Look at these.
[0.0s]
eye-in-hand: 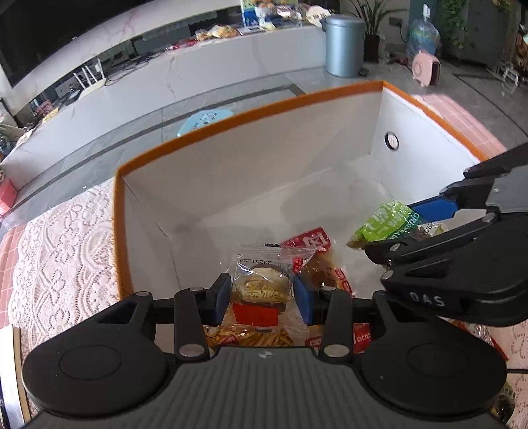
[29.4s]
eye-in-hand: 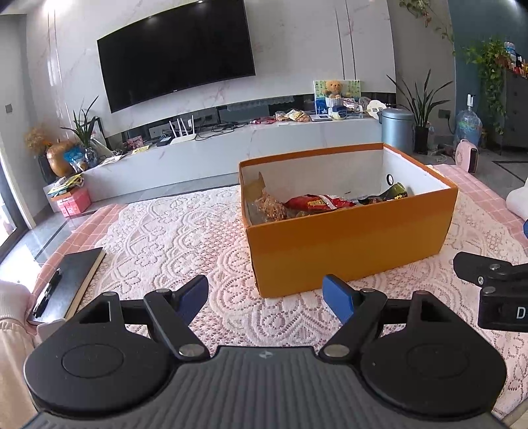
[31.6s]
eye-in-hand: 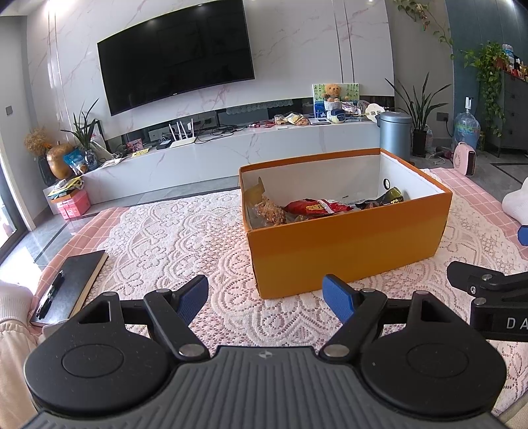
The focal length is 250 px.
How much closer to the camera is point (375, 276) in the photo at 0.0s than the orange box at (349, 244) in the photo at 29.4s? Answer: 5.4 centimeters.
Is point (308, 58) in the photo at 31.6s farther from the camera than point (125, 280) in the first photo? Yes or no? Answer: Yes.
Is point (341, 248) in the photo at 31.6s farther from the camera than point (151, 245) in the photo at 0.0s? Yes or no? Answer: Yes.
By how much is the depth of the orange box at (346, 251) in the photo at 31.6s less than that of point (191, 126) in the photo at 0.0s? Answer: 56.5 centimeters.
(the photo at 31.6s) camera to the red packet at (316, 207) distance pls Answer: 38.5 centimeters.
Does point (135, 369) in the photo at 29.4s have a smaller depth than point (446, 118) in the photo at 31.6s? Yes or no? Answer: Yes.
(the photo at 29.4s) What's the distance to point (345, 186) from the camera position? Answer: 46.0 centimeters.
